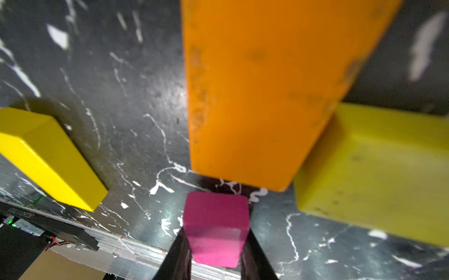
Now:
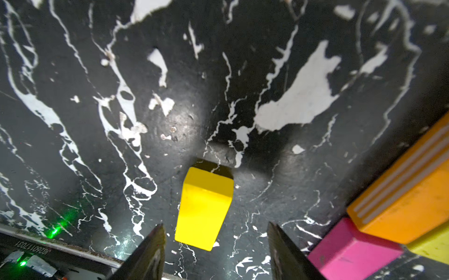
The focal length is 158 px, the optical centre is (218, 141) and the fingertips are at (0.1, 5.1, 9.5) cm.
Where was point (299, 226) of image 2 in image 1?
[176, 177]
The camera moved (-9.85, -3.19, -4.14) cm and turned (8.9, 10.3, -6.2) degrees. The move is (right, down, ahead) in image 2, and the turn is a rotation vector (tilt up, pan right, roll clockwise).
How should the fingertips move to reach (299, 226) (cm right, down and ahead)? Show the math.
In image 1: (176, 177)
Lens distortion: small
Corrected for the turn = (176, 177) rotated by (-8.9, -10.3, 6.2) degrees = (135, 201)
Shift in x = 135 - 299 = -164 px
Pixels from centre = 135 - 218 = -83 px
Depth = (focal length * move right - pixels from centre * move ahead) / shift = (158 * (-9.85) - (-83) * (-4.14)) / (-164) = (-1556.3 - 343.62) / (-164) = -1899.92 / (-164) = 11.6 cm
Right of the camera ≈ 6.1 cm
Down from the camera ≈ 5.9 cm
Offset = (right, down, depth) - fingertips = (6.1, 5.9, 11.6) - (0.1, 5.1, 9.5) = (6.0, 0.8, 2.1) cm
Would closing now pinch that exact spot? no
